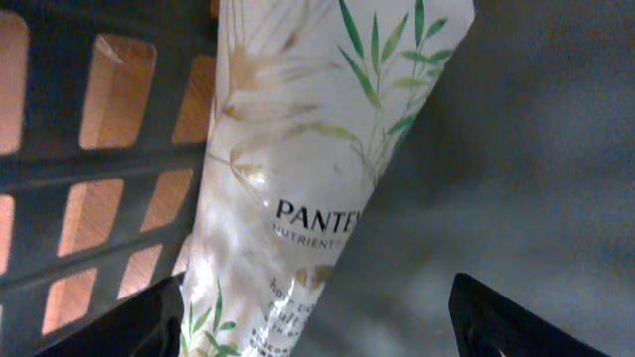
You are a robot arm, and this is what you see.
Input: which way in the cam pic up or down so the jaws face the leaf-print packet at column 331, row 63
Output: Nudge it up.
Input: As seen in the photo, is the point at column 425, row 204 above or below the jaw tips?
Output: The point at column 425, row 204 appears above the jaw tips in the photo.
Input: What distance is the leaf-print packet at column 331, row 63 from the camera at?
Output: 72 mm from the camera.
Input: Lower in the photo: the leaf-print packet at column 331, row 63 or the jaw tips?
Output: The jaw tips are lower in the photo.
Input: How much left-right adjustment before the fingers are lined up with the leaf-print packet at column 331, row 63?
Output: I'd say 4 mm to the right.
